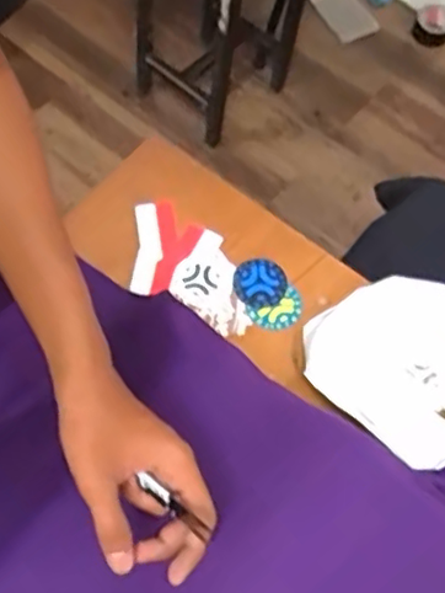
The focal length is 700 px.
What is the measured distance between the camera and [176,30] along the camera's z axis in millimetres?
1967

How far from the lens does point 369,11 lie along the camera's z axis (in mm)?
2104

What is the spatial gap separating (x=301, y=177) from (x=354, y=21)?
1.829 ft

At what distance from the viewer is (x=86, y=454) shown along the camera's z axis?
431 millimetres

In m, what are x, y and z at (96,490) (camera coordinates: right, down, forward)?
(-0.080, 0.124, 0.430)

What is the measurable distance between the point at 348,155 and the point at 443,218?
2.133ft

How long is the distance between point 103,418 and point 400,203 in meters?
0.97

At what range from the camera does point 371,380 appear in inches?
28.95

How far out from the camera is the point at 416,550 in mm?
548

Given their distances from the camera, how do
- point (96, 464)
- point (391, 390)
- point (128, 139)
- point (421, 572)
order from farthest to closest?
1. point (128, 139)
2. point (391, 390)
3. point (421, 572)
4. point (96, 464)

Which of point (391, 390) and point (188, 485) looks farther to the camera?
point (391, 390)

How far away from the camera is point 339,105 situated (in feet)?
6.32

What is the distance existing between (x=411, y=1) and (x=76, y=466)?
1.94 meters

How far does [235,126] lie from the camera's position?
6.252 feet

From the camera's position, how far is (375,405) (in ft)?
2.38

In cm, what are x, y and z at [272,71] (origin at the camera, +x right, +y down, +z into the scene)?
(12.2, -58.1, 192.6)

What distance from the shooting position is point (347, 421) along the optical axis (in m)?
0.62

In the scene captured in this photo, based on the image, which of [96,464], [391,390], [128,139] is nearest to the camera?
[96,464]

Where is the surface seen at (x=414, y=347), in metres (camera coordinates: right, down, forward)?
(0.191, 0.054, 0.731)

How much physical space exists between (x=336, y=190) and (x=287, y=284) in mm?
1122

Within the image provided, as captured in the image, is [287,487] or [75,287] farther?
[287,487]

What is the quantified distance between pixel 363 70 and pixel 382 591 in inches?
66.07

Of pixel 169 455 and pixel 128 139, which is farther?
pixel 128 139
